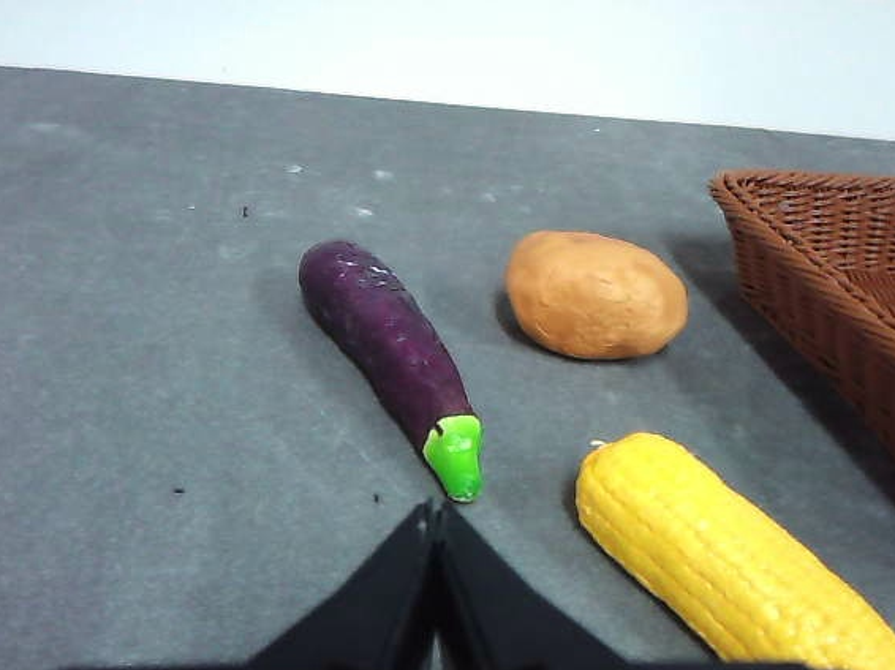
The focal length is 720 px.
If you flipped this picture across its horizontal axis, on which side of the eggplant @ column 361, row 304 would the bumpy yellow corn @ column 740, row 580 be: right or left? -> right
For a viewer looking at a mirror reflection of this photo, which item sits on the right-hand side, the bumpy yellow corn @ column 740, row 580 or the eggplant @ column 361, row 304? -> the eggplant
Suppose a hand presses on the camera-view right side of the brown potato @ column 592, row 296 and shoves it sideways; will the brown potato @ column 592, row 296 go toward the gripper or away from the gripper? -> toward the gripper
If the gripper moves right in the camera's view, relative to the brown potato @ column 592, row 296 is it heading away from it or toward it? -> toward it
